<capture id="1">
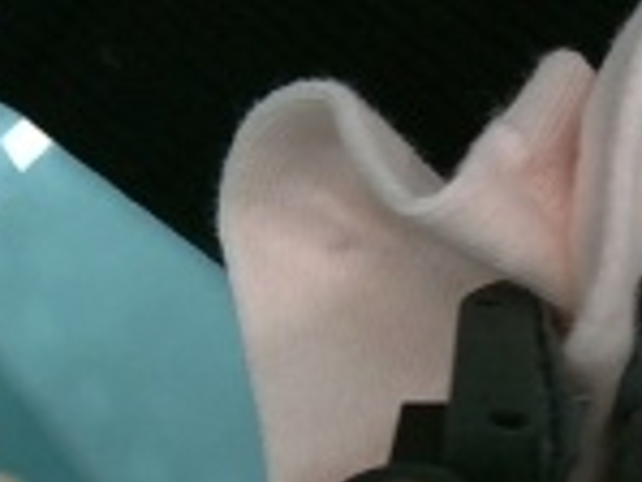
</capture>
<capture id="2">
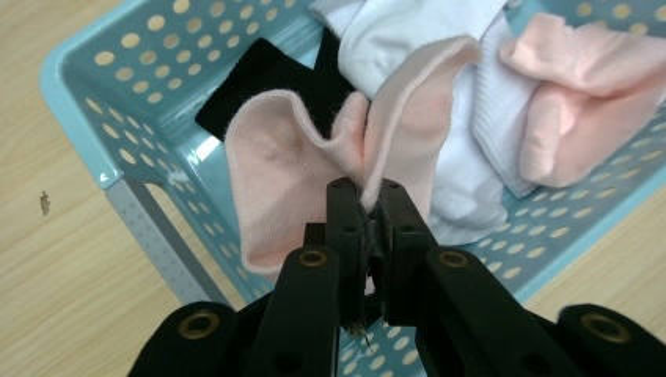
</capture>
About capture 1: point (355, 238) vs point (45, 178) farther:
point (45, 178)
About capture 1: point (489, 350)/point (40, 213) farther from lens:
point (40, 213)
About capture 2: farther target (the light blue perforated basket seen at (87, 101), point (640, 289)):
point (640, 289)
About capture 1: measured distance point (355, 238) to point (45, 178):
3 inches
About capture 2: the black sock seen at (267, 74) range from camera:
9 inches
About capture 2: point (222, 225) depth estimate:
8 inches
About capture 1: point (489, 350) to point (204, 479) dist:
3 inches
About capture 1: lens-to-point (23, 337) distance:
6 inches
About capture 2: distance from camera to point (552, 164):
8 inches
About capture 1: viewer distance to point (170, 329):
6 inches
